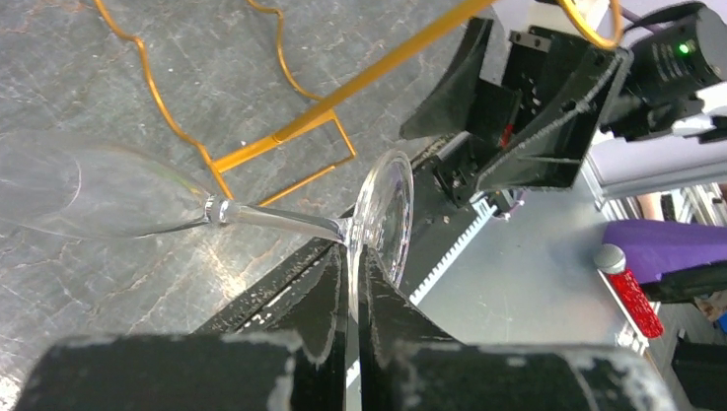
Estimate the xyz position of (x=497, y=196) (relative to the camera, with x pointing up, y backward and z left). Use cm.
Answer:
(1.4, -66.3, -20.8)

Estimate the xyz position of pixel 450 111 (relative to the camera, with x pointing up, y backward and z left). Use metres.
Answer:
(0.082, -0.375, -0.076)

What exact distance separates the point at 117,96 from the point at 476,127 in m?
0.325

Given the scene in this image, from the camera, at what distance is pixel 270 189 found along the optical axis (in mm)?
450

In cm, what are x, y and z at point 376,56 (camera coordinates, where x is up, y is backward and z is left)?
(20.0, -57.1, -1.7)

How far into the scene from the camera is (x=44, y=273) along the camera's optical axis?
1.076ft

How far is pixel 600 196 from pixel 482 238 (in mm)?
385

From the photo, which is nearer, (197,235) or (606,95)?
(606,95)

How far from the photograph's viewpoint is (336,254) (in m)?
0.131

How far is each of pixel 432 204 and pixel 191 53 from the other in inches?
13.51

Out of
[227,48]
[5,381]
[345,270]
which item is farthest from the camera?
[227,48]

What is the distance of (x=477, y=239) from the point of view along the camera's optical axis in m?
0.623

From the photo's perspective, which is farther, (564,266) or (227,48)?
(564,266)

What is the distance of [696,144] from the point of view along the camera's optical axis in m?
0.731

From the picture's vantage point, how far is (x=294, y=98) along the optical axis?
0.486 m

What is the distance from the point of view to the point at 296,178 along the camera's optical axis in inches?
18.51

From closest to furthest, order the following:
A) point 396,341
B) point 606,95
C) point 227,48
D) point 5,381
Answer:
point 396,341, point 606,95, point 5,381, point 227,48

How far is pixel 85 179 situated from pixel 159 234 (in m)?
0.074

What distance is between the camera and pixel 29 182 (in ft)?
1.077

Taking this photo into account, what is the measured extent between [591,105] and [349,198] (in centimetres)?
28.5

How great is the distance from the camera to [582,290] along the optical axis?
0.761 metres

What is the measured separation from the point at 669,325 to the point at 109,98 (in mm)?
3295

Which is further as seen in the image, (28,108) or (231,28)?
(231,28)
